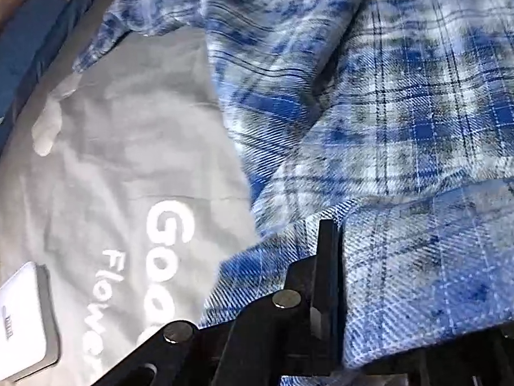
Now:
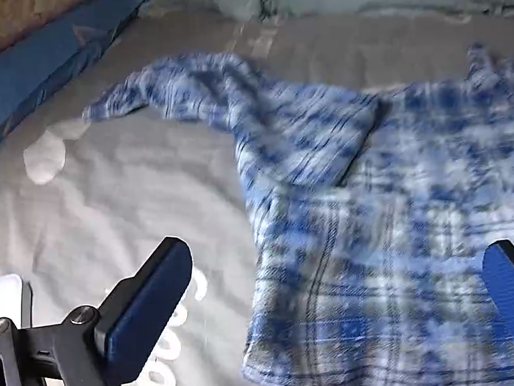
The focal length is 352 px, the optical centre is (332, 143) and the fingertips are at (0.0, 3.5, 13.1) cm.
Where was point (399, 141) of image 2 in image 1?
out of view
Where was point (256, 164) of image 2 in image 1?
[225, 54]
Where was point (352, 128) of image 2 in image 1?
out of view
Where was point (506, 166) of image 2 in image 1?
out of view
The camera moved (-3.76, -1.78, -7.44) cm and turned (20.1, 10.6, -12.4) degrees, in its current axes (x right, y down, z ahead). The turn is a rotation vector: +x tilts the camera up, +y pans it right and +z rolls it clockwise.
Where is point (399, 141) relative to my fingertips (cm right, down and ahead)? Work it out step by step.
Same point in image 1: out of view, so can't triangulate
Depth ≈ 35.1 cm
Right of the camera = (x − centre x) × depth ÷ focal length = (399 − 332) × 35.1 ÷ 352 = 6.7 cm
Down from the camera = (y − centre y) × depth ÷ focal length = (141 − 143) × 35.1 ÷ 352 = -0.2 cm
Offset = (right, down, depth) − fingertips = (6.7, -0.2, 35.1) − (0.0, 3.5, 13.1) = (6.7, -3.7, 22.0) cm
Between the fingers? no
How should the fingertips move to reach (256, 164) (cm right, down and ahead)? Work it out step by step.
Same point in image 1: (225, 54)
Lens distortion: small
Without the rotation = (225, 54) rotated by (-20.1, -10.6, 12.4) degrees = (164, 148)
Parallax in x = 164 − 256 = -92 px
Pixels from centre = 164 − 332 = -168 px
Depth = (focal length × move right − pixels from centre × move ahead) ÷ parallax = (352 × (-3.76) − (-168) × (-7.44)) ÷ (-92) = (-1323.52 − 1249.92) ÷ (-92) = -2573.44 ÷ (-92) = 28.0 cm
Right of the camera = (x − centre x) × depth ÷ focal length = (256 − 332) × 28.0 ÷ 352 = -6.0 cm
Down from the camera = (y − centre y) × depth ÷ focal length = (164 − 143) × 28.0 ÷ 352 = 1.7 cm
Offset = (right, down, depth) − fingertips = (-6.0, 1.7, 28.0) − (0.0, 3.5, 13.1) = (-6.0, -1.8, 14.9) cm
Between the fingers? no
